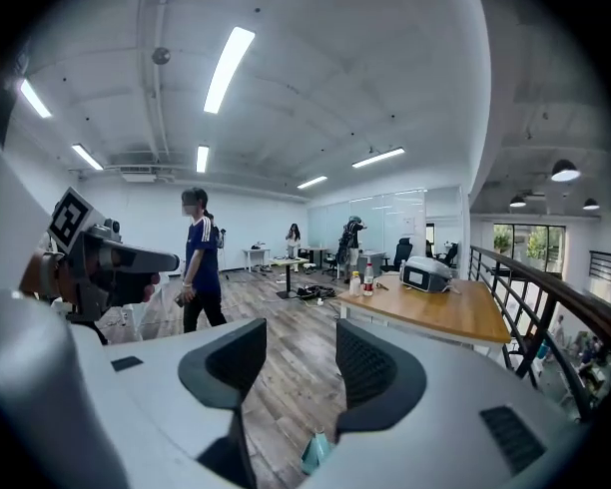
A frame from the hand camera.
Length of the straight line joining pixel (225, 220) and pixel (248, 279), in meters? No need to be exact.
~2.24 m
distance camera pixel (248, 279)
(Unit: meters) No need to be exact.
~3.98 m
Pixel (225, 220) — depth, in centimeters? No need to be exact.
~469 cm
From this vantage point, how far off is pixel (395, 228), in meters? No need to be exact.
~3.79 m
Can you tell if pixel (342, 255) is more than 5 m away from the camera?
no
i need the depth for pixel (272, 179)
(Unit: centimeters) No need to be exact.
~502 cm
